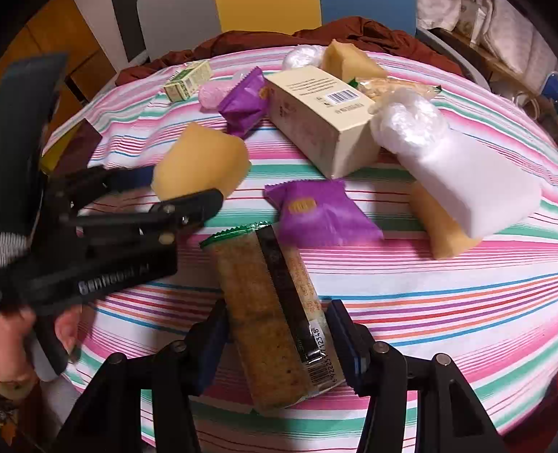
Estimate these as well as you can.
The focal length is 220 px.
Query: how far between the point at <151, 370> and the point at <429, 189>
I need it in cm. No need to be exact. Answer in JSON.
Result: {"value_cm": 16}
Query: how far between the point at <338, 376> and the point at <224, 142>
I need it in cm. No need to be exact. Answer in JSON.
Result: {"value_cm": 16}
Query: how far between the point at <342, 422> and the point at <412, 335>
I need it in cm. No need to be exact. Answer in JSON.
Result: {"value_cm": 7}
